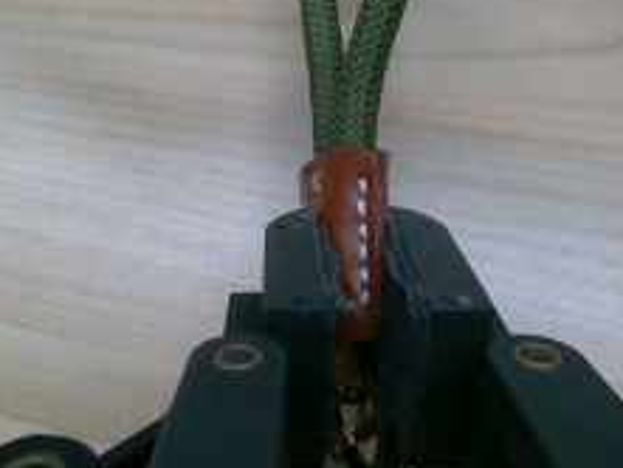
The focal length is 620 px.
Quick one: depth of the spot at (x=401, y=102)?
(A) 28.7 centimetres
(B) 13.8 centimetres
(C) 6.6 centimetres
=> B
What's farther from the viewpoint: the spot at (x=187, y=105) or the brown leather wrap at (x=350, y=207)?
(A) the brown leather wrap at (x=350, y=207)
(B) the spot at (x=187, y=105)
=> B
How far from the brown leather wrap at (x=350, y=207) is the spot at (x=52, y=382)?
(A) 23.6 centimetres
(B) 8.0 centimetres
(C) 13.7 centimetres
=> B
